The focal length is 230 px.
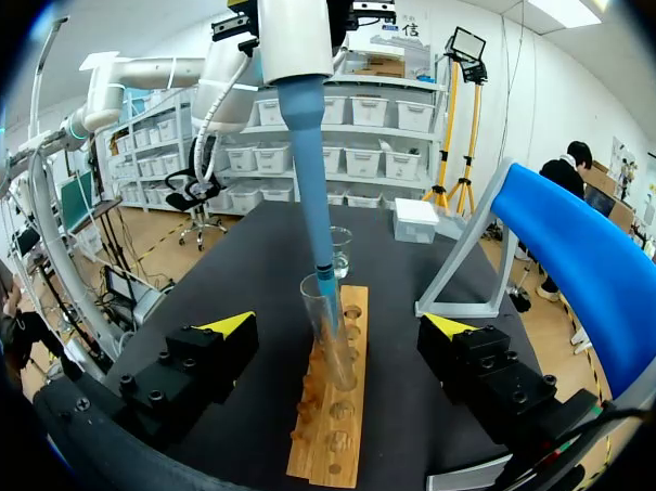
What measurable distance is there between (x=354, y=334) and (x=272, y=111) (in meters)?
1.92

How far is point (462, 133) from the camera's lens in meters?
1.78

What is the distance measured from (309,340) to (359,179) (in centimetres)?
166.7

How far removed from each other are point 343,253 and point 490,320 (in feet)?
0.99

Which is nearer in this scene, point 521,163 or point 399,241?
point 399,241

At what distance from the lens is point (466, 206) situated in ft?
6.99

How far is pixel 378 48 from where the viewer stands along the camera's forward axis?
125.5cm

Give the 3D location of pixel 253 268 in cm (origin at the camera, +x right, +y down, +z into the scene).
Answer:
(-15.7, 4.8, 46.1)

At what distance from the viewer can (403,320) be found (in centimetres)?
34.5

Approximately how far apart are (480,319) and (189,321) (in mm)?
508

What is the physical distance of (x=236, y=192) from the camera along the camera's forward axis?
2080 mm

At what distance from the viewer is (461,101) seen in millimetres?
1619

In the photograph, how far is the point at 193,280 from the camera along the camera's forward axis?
0.42 meters

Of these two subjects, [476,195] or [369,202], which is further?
[476,195]

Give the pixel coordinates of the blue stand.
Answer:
[584,266]

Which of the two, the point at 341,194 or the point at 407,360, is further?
the point at 341,194

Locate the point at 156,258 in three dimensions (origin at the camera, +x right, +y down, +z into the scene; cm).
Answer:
(-161.4, 14.0, 170.8)

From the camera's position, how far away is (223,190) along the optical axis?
214.2 centimetres
